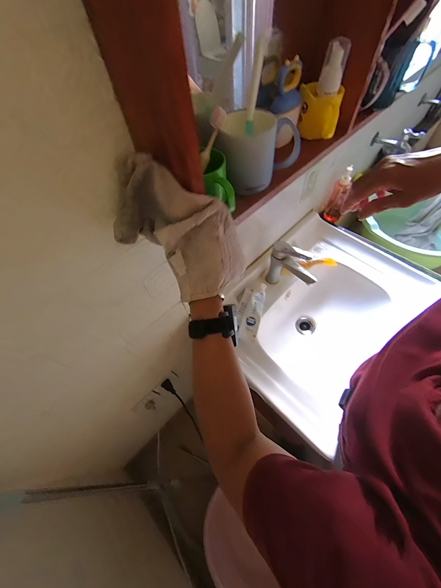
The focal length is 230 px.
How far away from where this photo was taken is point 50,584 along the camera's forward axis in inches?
19.27

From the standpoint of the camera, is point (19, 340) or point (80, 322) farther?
point (80, 322)

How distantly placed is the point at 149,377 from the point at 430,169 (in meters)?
0.78

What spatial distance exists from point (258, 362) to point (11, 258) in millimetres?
533

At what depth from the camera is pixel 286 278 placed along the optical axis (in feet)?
2.64

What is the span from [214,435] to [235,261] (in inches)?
8.89

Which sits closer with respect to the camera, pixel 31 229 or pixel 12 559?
pixel 31 229

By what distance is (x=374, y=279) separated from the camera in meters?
0.73

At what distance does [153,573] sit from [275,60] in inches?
49.03

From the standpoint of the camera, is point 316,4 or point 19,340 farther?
point 316,4

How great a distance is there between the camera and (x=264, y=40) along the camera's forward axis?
0.41 meters

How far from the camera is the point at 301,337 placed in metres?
0.78

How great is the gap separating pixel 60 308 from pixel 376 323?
80.9 centimetres

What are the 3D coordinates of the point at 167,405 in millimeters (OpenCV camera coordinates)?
(-184, 388, 819)

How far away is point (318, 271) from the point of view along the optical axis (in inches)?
30.30

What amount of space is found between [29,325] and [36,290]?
0.06 metres

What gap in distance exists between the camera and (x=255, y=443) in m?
0.29

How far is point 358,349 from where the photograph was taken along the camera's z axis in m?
0.72

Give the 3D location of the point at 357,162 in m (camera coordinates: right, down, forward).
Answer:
(0.557, -0.534, 0.955)

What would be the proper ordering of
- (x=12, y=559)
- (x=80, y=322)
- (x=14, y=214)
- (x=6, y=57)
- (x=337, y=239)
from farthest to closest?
(x=337, y=239) → (x=12, y=559) → (x=80, y=322) → (x=14, y=214) → (x=6, y=57)

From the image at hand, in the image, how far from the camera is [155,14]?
16.1cm

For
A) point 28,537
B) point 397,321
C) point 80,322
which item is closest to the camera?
point 80,322

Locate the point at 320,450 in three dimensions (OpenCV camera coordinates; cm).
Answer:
(20.8, 32.6, 48.8)
